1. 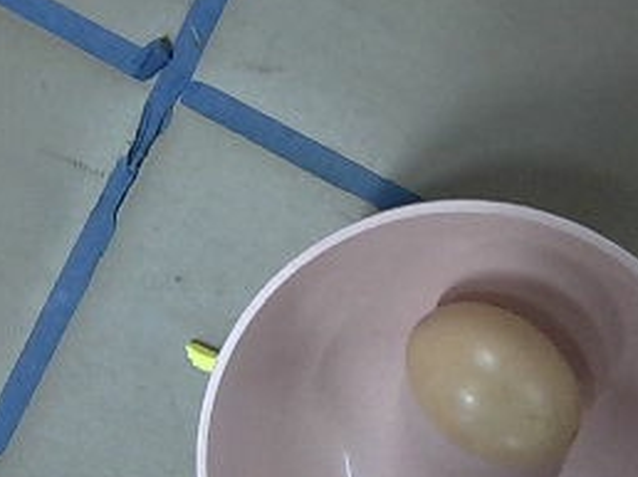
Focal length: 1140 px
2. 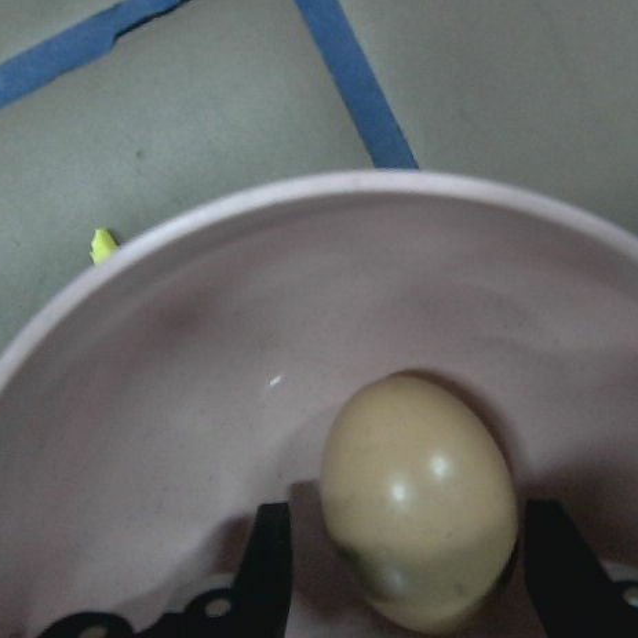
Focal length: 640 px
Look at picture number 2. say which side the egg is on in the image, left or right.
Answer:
Right.
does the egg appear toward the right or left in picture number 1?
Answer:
Right.
